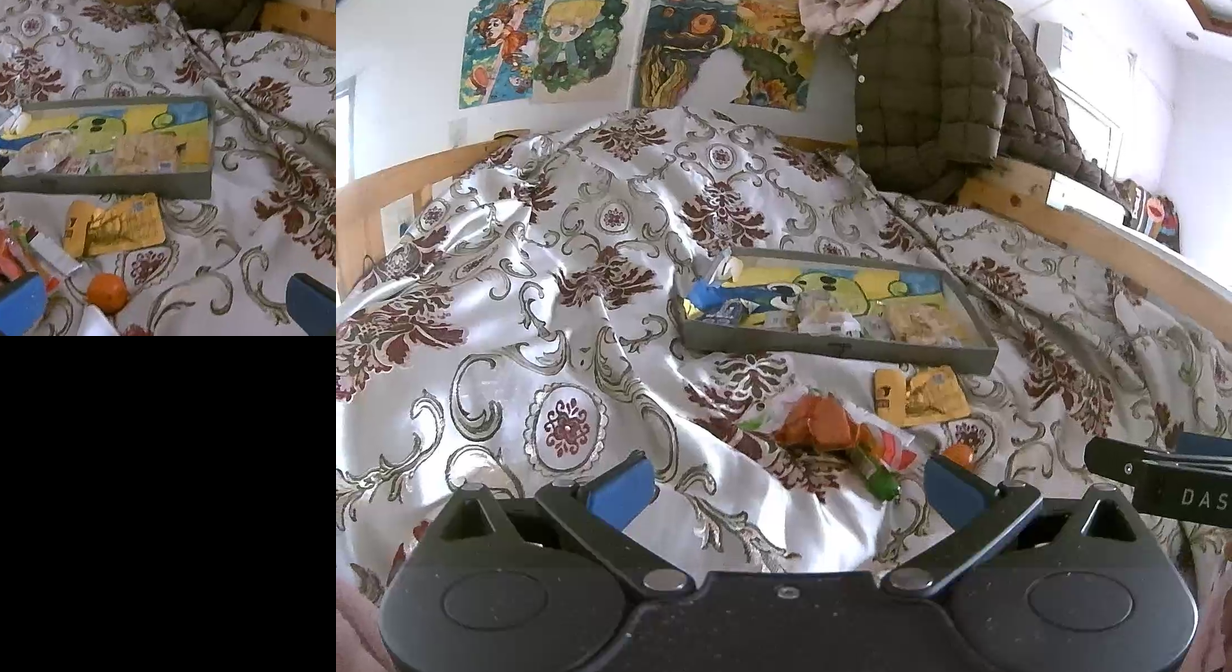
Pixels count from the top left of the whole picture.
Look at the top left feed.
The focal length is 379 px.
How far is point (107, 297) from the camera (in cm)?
28.4
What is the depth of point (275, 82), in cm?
59.1
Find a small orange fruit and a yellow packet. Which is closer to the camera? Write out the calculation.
Small orange fruit: pixel (107, 292), depth ~ 28.7 cm
Yellow packet: pixel (115, 225), depth ~ 37.2 cm
Compare the depths: 28.7 < 37.2
Answer: small orange fruit
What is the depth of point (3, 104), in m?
0.66
